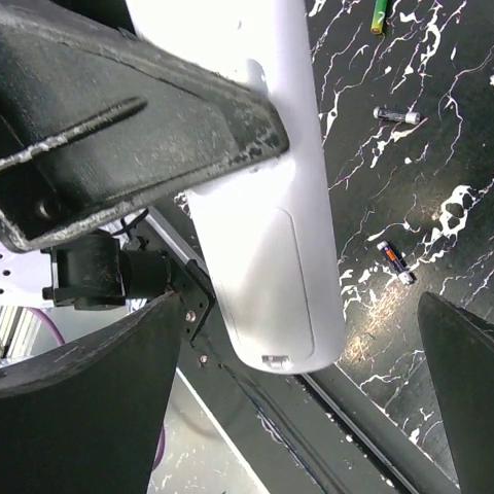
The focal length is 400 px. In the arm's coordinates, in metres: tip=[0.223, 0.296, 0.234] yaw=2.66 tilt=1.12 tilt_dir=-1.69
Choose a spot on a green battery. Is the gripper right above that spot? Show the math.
Green battery: pixel (380, 21)
Spot straight below the gripper: (302, 303)
Error right in the image: about -0.054 m, after correcting for the viewing angle (in raw pixels, the point is right of the landing spot)
Error up in the image: about 0.259 m
Image right, in the arm's axes = (cos(yaw), sin(yaw)) = (cos(2.66), sin(2.66)) = (-0.886, 0.463)
Image up, in the arm's axes = (-sin(yaw), cos(yaw)) = (-0.463, -0.886)
Move = error right * image right + error up * image up = -0.054 * (-0.886, 0.463) + 0.259 * (-0.463, -0.886) = (-0.072, -0.254) m
Target = tip + move = (0.223, 0.296) + (-0.072, -0.254) = (0.151, 0.042) m
Length of the move = sqrt((-0.072)^2 + (-0.254)^2) = 0.264 m
Lined up (within 0.02 m)? 0.264 >= 0.02, so no
